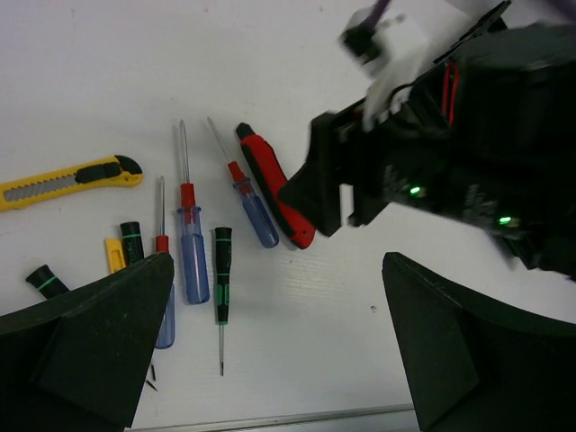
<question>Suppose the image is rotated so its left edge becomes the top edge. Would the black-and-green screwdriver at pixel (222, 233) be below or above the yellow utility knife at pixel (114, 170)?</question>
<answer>Below</answer>
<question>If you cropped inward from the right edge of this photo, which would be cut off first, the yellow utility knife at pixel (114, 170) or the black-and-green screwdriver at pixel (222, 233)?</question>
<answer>The black-and-green screwdriver</answer>
